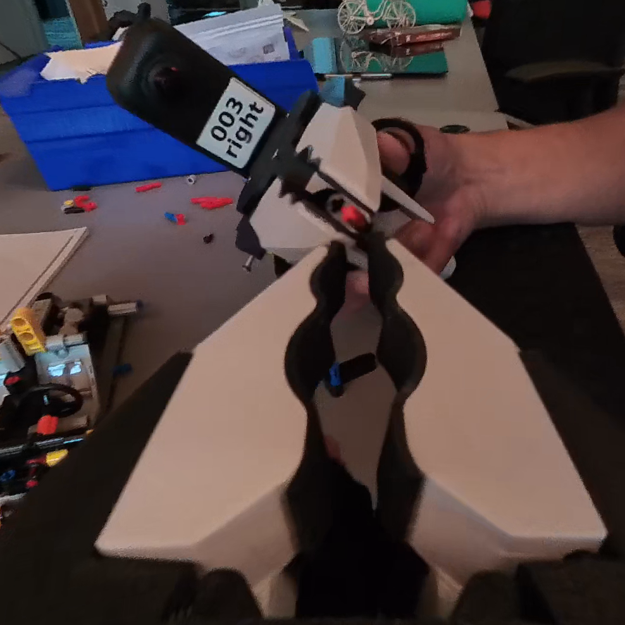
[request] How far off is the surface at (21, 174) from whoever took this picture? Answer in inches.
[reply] approximately 22.9 inches
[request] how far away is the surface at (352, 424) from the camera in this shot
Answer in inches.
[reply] approximately 9.9 inches
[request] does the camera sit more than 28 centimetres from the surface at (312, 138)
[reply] no
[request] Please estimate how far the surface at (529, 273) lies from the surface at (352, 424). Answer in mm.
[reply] approximately 149 millimetres
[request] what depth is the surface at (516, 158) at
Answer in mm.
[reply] approximately 337 millimetres
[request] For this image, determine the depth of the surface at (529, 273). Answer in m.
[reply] approximately 0.302 metres
